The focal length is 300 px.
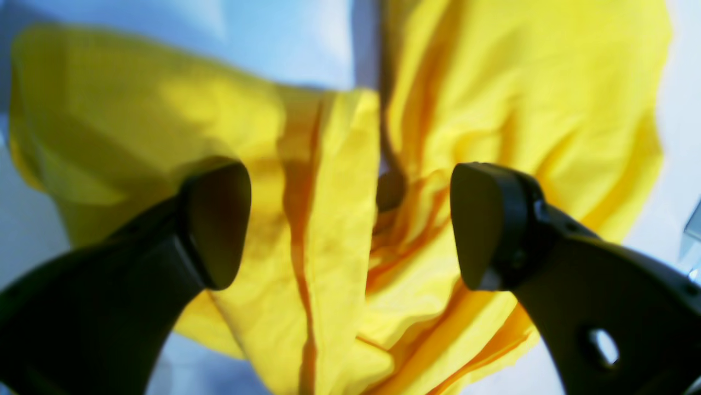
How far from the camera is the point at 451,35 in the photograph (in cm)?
14.6

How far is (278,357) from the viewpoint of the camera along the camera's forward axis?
16.5cm

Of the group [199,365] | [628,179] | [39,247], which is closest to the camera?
[39,247]

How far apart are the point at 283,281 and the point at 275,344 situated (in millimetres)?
36

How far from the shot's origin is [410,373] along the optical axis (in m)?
0.247

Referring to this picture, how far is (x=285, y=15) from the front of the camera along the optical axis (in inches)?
5.07

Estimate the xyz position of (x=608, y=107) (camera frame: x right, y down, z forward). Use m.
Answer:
(0.195, -0.072, 0.228)

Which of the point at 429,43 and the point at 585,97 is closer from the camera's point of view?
the point at 429,43

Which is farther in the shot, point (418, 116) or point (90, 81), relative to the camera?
point (418, 116)

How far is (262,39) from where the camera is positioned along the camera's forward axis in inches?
5.06

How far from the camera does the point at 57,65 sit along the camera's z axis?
0.094 meters

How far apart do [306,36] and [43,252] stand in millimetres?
144

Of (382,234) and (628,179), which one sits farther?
(628,179)

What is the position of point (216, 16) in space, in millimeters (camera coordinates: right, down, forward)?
(-57, -75, 120)

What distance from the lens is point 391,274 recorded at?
7.40 inches

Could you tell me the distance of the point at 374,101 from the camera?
0.149 m

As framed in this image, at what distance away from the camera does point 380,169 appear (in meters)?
0.177

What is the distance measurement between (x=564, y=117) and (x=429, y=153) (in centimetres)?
12.7

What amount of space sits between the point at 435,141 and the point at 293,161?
7.8cm

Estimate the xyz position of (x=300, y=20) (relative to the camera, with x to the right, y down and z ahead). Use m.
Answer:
(-0.025, -0.080, 0.132)

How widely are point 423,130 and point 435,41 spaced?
0.140 ft

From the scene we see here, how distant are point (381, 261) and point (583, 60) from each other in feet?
0.647

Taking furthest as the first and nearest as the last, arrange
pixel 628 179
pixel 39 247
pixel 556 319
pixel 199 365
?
pixel 628 179
pixel 199 365
pixel 39 247
pixel 556 319
